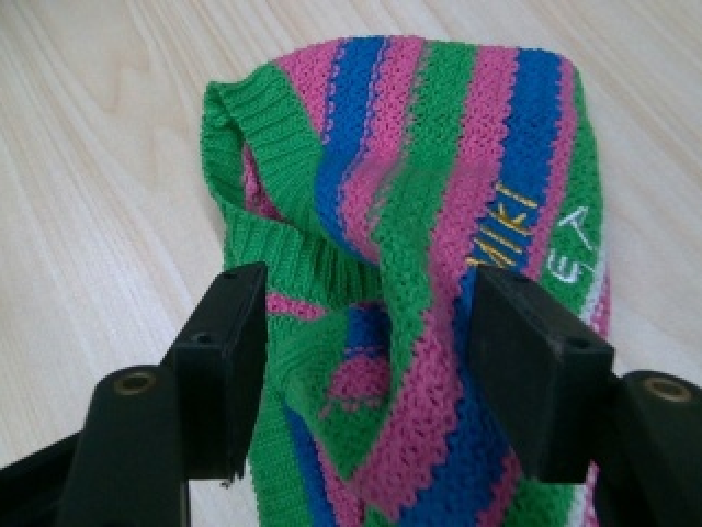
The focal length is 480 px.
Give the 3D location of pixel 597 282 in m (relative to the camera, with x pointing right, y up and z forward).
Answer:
(0.059, -0.004, 0.118)

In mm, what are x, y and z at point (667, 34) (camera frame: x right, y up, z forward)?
(116, 84, 182)

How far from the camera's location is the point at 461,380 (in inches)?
3.45

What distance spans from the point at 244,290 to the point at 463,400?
0.045 m

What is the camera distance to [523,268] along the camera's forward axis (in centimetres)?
11.1

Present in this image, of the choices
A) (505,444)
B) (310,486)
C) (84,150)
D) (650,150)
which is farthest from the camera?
(84,150)

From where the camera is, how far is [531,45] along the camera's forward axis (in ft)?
0.610

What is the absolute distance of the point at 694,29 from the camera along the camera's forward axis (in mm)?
181

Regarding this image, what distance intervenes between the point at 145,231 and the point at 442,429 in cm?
14.2

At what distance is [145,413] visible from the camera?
0.193 feet

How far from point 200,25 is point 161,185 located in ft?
0.247

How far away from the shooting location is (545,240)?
0.118 meters

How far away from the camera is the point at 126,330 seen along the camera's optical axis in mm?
172

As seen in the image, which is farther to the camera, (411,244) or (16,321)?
(16,321)

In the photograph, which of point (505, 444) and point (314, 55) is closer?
point (505, 444)

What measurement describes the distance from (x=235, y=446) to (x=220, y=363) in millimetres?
16

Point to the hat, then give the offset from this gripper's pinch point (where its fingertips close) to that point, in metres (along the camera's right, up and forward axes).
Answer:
(470, 143), offset (0.034, 0.042, 0.032)

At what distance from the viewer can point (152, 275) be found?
177 millimetres
